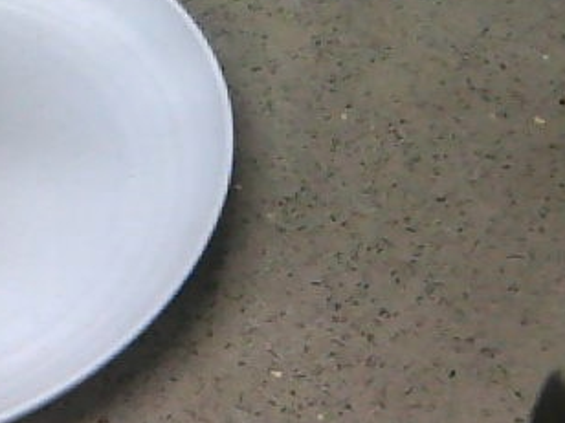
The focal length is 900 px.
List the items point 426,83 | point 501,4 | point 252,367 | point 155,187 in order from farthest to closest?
point 501,4 > point 426,83 > point 155,187 > point 252,367

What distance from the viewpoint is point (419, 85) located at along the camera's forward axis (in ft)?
1.168

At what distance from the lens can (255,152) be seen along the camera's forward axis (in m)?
0.330

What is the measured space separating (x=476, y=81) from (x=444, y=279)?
94 mm

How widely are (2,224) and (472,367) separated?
160 millimetres

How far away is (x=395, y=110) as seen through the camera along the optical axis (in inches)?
13.66

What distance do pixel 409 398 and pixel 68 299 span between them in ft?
0.361

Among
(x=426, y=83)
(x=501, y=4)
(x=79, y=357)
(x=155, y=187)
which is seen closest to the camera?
(x=79, y=357)

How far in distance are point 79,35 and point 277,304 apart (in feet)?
0.440

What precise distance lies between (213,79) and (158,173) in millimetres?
37

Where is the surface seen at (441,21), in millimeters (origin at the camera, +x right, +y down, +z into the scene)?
(64, -77, 379)

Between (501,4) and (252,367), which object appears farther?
(501,4)

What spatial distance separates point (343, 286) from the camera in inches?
11.72

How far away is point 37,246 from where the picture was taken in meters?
0.295

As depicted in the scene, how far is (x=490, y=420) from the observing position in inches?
10.81

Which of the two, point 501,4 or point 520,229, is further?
point 501,4

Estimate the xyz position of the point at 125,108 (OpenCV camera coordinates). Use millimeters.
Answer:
(-57, -38, 327)

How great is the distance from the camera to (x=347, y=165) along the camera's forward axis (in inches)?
12.97

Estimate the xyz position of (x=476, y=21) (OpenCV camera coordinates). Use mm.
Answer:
(78, -78, 381)

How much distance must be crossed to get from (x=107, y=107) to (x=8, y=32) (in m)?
0.055

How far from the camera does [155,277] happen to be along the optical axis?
0.899 ft

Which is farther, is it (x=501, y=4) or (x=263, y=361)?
(x=501, y=4)

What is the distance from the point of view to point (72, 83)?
1.103ft
